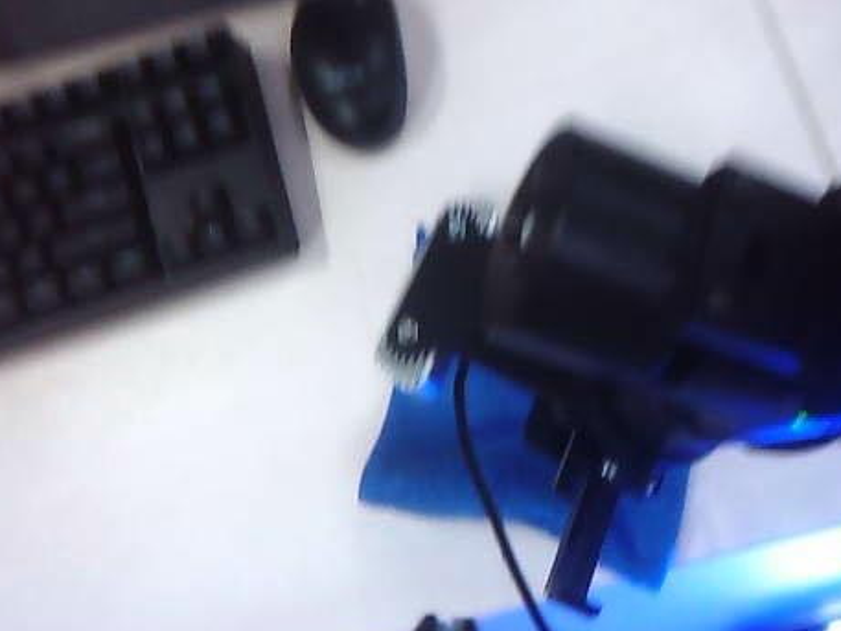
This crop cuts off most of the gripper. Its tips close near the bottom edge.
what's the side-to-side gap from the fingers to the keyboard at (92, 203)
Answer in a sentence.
The left/right displacement of the keyboard at (92, 203) relative to the tool tip is 22.5 cm left.

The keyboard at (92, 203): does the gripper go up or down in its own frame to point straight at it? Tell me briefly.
Move down.

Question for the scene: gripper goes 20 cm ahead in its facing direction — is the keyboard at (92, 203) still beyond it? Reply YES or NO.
YES

